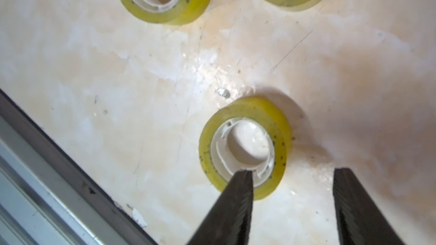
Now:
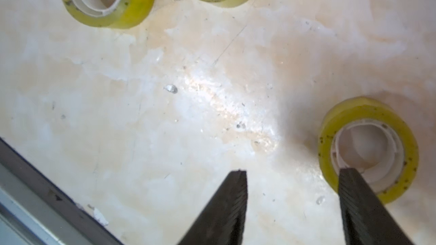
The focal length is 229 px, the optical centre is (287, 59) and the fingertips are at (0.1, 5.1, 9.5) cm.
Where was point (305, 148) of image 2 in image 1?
[366, 168]
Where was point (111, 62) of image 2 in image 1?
[159, 59]
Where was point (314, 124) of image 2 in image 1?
[379, 144]
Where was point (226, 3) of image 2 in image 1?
[294, 8]
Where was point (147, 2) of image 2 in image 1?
out of view
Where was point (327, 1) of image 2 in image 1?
[405, 13]
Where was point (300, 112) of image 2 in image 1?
[364, 130]
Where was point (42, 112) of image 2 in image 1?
[84, 105]
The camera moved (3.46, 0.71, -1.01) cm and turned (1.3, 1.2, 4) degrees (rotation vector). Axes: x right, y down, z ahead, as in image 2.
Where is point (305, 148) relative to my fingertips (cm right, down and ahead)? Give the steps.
Same point in image 1: (366, 168)
Lens distortion: small
Corrected for the turn = (366, 168) rotated by (-1.3, -1.2, -4) degrees = (369, 168)
Parallax in x = 369 − 305 = 64 px
Pixels from centre = 369 − 287 = 82 px
Depth = (focal length × move right − pixels from centre × move ahead) / parallax = (229 × 3.46 − 82 × (-1.01)) / 64 = (792.34 − (-82.82)) / 64 = 875.16 / 64 = 13.7 cm
Right of the camera ≈ 1.1 cm
Down from the camera ≈ 5.0 cm
From the fingertips = (right, down, depth) − fingertips = (1.1, 5.0, 13.7) − (0.1, 5.1, 9.5) = (1.0, -0.1, 4.2) cm
Would the fingertips close on that exact spot? no
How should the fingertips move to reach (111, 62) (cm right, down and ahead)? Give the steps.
Same point in image 1: (159, 59)
Lens distortion: small
Corrected for the turn = (159, 59) rotated by (-1.3, -1.2, -4) degrees = (153, 73)
Parallax in x = 153 − 111 = 42 px
Pixels from centre = 153 − 287 = -134 px
Depth = (focal length × move right − pixels from centre × move ahead) / parallax = (229 × 3.46 − (-134) × (-1.01)) / 42 = (792.34 − 135.34) / 42 = 657 / 42 = 15.6 cm
Right of the camera = (x − centre x) × depth / focal length = (111 − 287) × 15.6 / 229 = -12.0 cm
Down from the camera = (y − centre y) × depth / focal length = (62 − 59) × 15.6 / 229 = 0.2 cm
From the fingertips = (right, down, depth) − fingertips = (-12.0, 0.2, 15.6) − (0.1, 5.1, 9.5) = (-12.1, -4.9, 6.1) cm
Would the fingertips close on that exact spot? no
